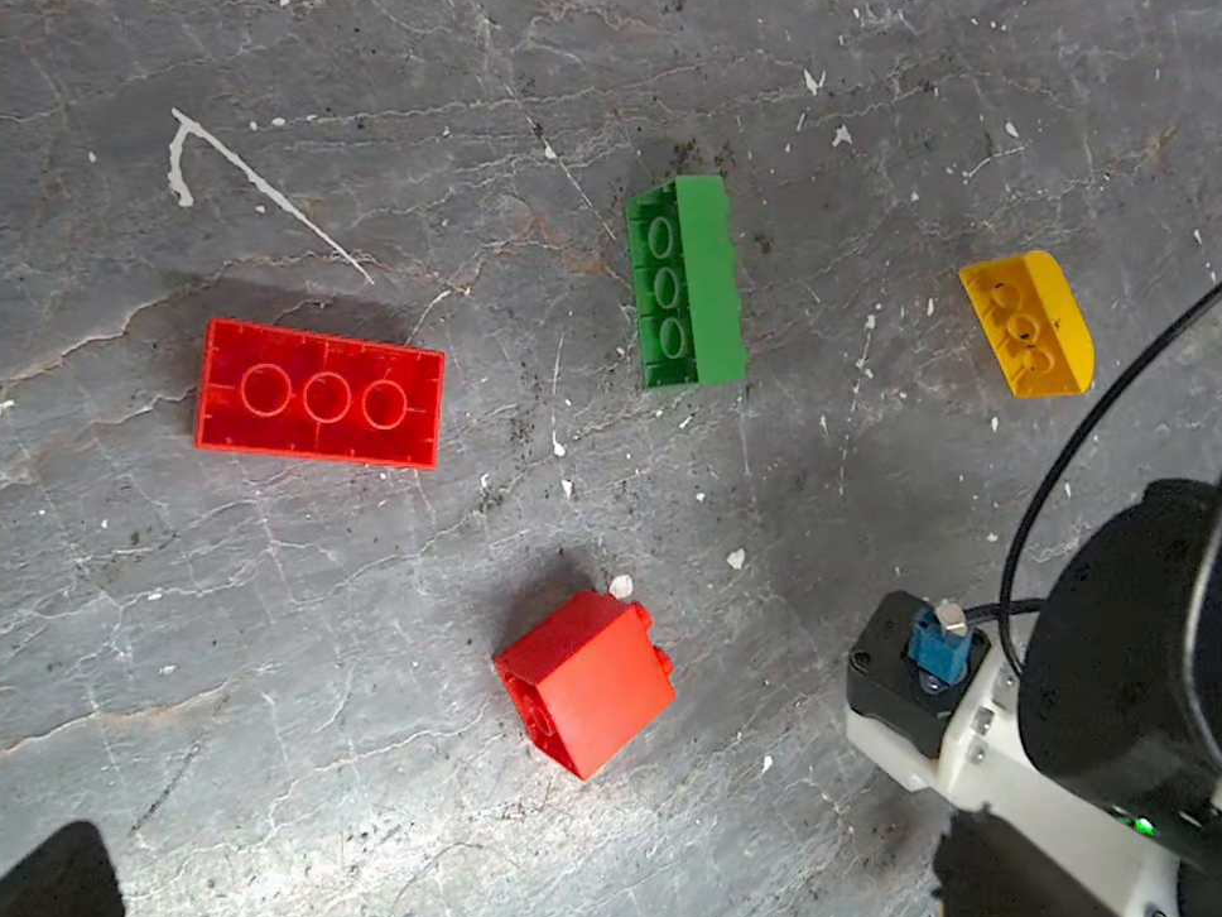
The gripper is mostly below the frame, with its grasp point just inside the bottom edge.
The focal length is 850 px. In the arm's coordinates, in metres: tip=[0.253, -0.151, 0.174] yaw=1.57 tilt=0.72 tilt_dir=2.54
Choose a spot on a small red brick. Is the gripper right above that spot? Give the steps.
Small red brick: at (587, 683)
Where the gripper would land: (276, 647)
Gap right in the image ≈ 0.083 m
Gap up in the image ≈ -0.012 m
Image right, in the arm's axes = (cos(yaw), sin(yaw)) = (cos(1.57), sin(1.57)) = (0.001, 1.000)
Image up, in the arm's axes = (-sin(yaw), cos(yaw)) = (-1.000, 0.001)
Move = gap right · image right + gap up · image up = 0.083 · (0.001, 1.000) + (-0.012) · (-1.000, 0.001) = (0.012, 0.083) m
Goal = tip + move = (0.253, -0.151) + (0.012, 0.083) = (0.265, -0.068) m
Length of the move = √(0.012² + 0.083²) = 0.084 m
Lined up (within 0.02 m)? 0.084 ≥ 0.02, so no
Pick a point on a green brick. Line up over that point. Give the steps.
Green brick: at (686, 283)
Where the gripper would land: (276, 647)
Gap right in the image ≈ 0.120 m
Gap up in the image ≈ 0.103 m
Image right, in the arm's axes = (cos(yaw), sin(yaw)) = (cos(1.57), sin(1.57)) = (0.001, 1.000)
Image up, in the arm's axes = (-sin(yaw), cos(yaw)) = (-1.000, 0.001)
Move = gap right · image right + gap up · image up = 0.120 · (0.001, 1.000) + 0.103 · (-1.000, 0.001) = (-0.103, 0.120) m
Goal = tip + move = (0.253, -0.151) + (-0.103, 0.120) = (0.150, -0.031) m
Length of the move = √((-0.103)² + 0.120²) = 0.158 m
Lined up before moving (within 0.02 m)? 0.158 ≥ 0.02, so no
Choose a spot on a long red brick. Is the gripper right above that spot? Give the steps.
Long red brick: at (320, 392)
Where the gripper would land: (276, 647)
Gap right in the image ≈ 0.006 m
Gap up in the image ≈ 0.066 m
Image right, in the arm's axes = (cos(yaw), sin(yaw)) = (cos(1.57), sin(1.57)) = (0.001, 1.000)
Image up, in the arm's axes = (-sin(yaw), cos(yaw)) = (-1.000, 0.001)
Move = gap right · image right + gap up · image up = 0.006 · (0.001, 1.000) + 0.066 · (-1.000, 0.001) = (-0.066, 0.006) m
Goal = tip + move = (0.253, -0.151) + (-0.066, 0.006) = (0.187, -0.145) m
Length of the move = √((-0.066)² + 0.006²) = 0.066 m
Lined up (within 0.02 m)? 0.066 ≥ 0.02, so no
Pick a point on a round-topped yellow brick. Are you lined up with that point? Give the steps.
Round-topped yellow brick: at (1026, 322)
Where the gripper would land: (276, 647)
Gap right in the image ≈ 0.311 m
Gap up in the image ≈ 0.108 m
Image right, in the arm's axes = (cos(yaw), sin(yaw)) = (cos(1.57), sin(1.57)) = (0.001, 1.000)
Image up, in the arm's axes = (-sin(yaw), cos(yaw)) = (-1.000, 0.001)
Move = gap right · image right + gap up · image up = 0.311 · (0.001, 1.000) + 0.108 · (-1.000, 0.001) = (-0.108, 0.311) m
Goal = tip + move = (0.253, -0.151) + (-0.108, 0.311) = (0.145, 0.160) m
Length of the move = √((-0.108)² + 0.311²) = 0.329 m
Lined up (within 0.02 m)? 0.329 ≥ 0.02, so no
